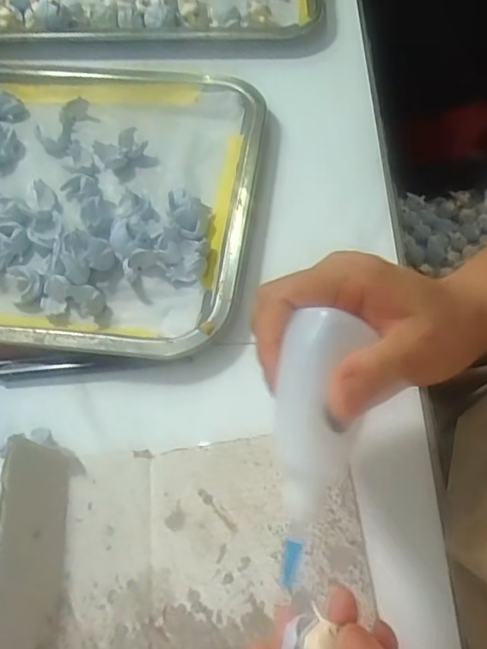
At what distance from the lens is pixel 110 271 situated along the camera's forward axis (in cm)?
39.2

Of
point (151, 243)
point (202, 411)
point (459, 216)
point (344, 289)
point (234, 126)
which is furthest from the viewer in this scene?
point (459, 216)

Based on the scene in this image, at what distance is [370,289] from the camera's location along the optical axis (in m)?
0.239

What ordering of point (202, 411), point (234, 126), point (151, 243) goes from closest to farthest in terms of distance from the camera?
point (202, 411) → point (151, 243) → point (234, 126)

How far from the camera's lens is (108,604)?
29.5 centimetres

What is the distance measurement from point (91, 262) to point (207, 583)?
0.704 feet

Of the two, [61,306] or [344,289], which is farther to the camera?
[61,306]

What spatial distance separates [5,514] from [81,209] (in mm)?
222

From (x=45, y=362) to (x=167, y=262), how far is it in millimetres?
100

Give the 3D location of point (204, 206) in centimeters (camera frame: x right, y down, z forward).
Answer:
(-2.7, -8.5, 42.2)

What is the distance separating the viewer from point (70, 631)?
0.945ft

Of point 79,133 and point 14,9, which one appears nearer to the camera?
point 79,133

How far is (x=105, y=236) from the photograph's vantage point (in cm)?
40.1

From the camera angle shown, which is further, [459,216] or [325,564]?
[459,216]

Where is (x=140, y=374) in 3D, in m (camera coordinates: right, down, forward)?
(-0.062, 0.031, 0.360)

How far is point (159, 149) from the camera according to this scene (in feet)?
1.510

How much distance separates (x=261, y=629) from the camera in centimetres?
28.3

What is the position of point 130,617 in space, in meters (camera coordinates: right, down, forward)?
(-0.055, 0.144, 0.291)

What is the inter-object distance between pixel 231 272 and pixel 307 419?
17.4 centimetres

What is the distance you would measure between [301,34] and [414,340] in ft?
1.245

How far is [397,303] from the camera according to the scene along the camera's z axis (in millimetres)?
240

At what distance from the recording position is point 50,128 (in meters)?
0.476

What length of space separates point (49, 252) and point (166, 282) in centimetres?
8.3
